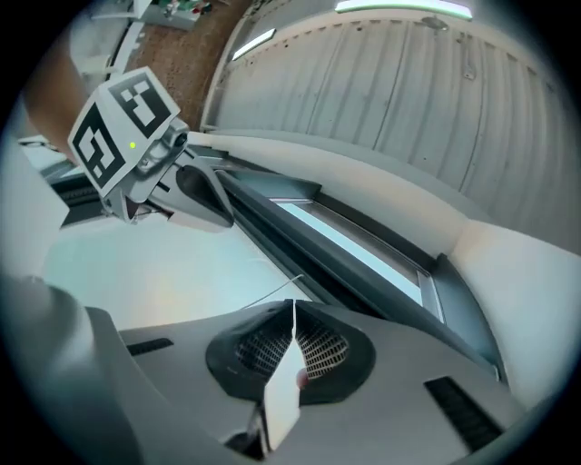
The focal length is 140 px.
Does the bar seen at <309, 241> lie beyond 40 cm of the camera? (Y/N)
N
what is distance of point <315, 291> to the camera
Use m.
I'd say 0.161 m.
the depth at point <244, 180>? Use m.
0.504 m or so.
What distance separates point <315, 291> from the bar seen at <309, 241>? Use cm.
Roughly 6.9 cm in a straight line.
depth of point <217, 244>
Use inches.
That's 10.6 in.
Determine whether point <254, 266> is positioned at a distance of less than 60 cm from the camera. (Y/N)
Y
